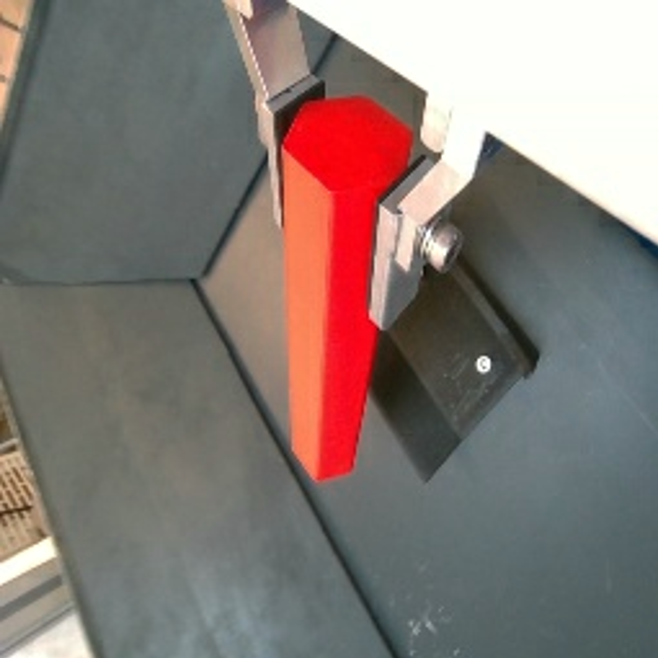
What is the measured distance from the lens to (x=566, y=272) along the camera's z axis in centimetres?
28.5

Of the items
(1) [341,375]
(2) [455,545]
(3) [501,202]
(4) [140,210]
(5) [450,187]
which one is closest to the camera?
(5) [450,187]

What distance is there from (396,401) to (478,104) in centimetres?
26.3

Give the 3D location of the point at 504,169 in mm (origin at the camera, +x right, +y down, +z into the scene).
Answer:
(131, -90, 302)

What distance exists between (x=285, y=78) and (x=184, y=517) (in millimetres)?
340

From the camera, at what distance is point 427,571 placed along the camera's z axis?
34.6cm

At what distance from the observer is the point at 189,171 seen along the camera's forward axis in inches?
15.95

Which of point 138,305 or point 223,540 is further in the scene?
point 138,305

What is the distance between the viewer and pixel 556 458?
0.293 meters

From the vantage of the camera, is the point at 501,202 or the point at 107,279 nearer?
the point at 501,202

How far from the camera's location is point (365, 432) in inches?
14.50

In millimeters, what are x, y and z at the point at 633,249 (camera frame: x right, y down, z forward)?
(200, -40, 266)

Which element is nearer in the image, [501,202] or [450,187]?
[450,187]

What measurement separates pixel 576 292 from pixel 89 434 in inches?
17.36

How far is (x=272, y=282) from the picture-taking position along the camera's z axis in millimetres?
413

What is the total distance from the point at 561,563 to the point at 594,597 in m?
0.024

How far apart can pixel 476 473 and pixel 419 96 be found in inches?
9.22

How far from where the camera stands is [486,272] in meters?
0.311

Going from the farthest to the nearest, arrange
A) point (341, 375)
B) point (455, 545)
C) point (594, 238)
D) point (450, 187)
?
1. point (455, 545)
2. point (594, 238)
3. point (341, 375)
4. point (450, 187)

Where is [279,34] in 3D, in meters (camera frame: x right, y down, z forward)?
(-0.015, -0.068, 0.123)

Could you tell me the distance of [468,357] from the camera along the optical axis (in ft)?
1.029

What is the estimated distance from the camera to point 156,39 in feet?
1.159

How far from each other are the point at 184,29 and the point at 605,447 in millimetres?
417
